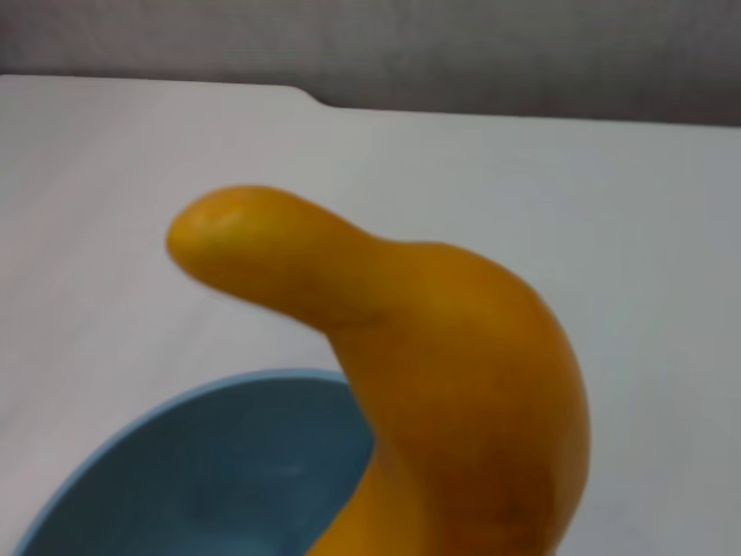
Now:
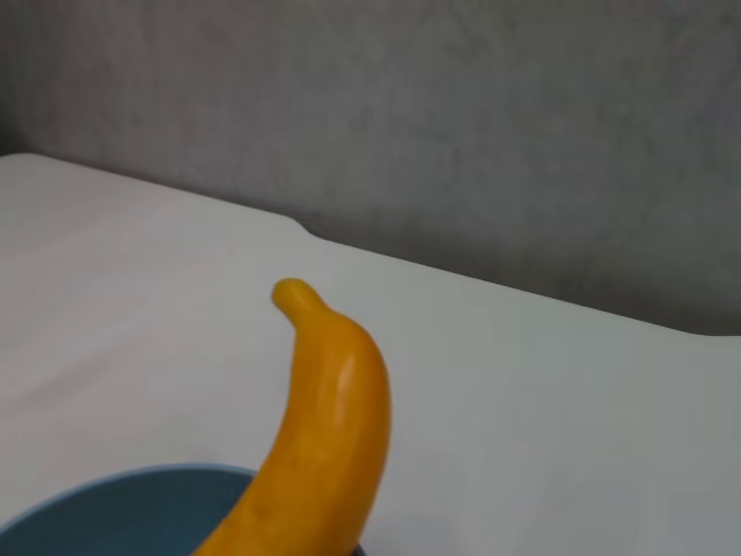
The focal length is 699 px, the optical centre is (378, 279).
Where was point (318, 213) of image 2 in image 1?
[324, 73]
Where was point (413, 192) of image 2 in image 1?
[428, 24]
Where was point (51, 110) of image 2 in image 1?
[1, 22]
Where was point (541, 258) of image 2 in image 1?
[604, 71]
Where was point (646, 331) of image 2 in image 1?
out of view
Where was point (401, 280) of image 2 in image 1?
[437, 143]
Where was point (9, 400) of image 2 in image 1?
[41, 407]
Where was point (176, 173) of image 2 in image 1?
[154, 61]
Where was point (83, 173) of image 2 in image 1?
[60, 85]
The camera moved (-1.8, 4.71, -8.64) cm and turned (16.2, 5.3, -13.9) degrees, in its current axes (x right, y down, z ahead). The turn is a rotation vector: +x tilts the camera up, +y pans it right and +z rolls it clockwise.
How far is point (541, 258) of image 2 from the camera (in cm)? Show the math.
Same point in image 1: (604, 71)
Lens distortion: small
With the camera's turn undone = (604, 71) rotated by (-16.2, -5.3, 13.9) degrees = (546, 324)
Disparity in y = 324 − 258 = 66 px
Pixels from centre = 324 − 279 = 45 px
Depth = (focal length × move down − pixels from centre × move ahead) / disparity = (699 × 4.71 − 45 × (-8.64)) / 66 = (3292.29 − (-388.8)) / 66 = 3681.09 / 66 = 55.8 cm
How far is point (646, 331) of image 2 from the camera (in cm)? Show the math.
Same point in image 1: out of view, so can't triangulate
Depth by eye ≈ 48.3 cm
